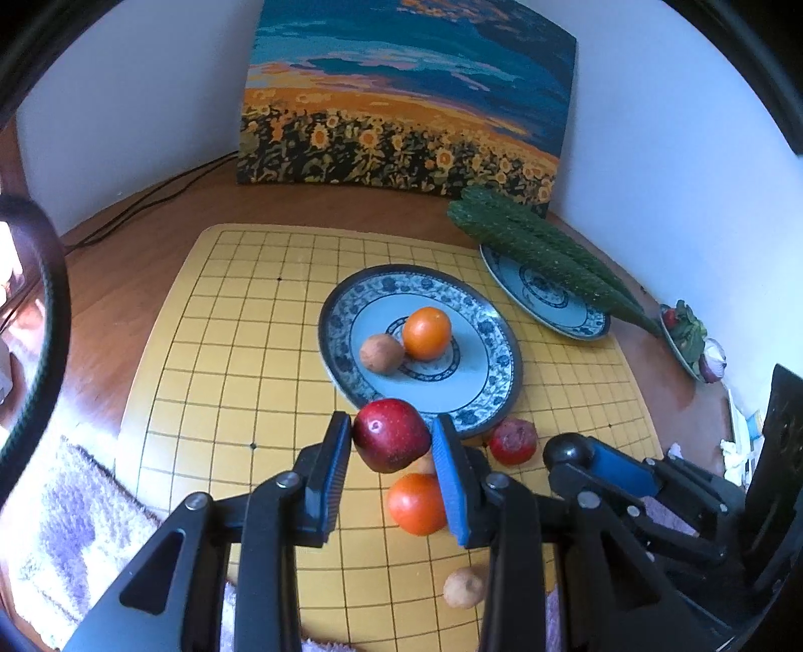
Operator: Would you say the small brown fruit at (x=380, y=351) is wider than 4.8 centimeters? Write 1 for yes and 0 for no.
Robot: 0
